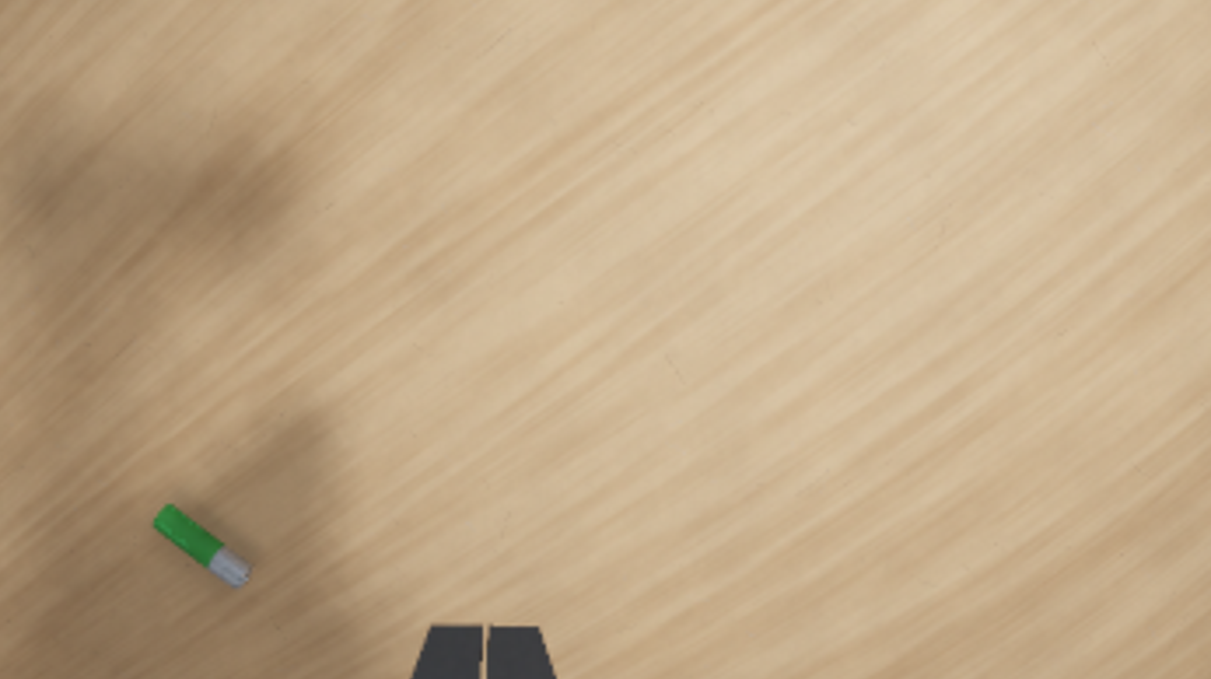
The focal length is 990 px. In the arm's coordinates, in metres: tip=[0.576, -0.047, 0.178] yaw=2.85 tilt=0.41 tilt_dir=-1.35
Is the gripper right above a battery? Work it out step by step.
Battery: pixel (204, 547)
Going straight down, the gripper lands at: (631, 362)
Gap right in the picture: about -0.186 m
Gap up in the picture: about -0.094 m
Picture right, in the arm's axes = (cos(yaw), sin(yaw)) = (cos(2.85), sin(2.85)) = (-0.958, 0.287)
Picture up, in the arm's axes = (-sin(yaw), cos(yaw)) = (-0.287, -0.958)
Move = gap right * picture right + gap up * picture up = -0.186 * (-0.958, 0.287) + (-0.094) * (-0.287, -0.958) = (0.205, 0.037) m
Target = tip + move = (0.576, -0.047) + (0.205, 0.037) = (0.781, -0.010) m
Length of the move = sqrt(0.205^2 + 0.037^2) = 0.208 m
Lined up (within 0.02 m)? 0.208 >= 0.02, so no
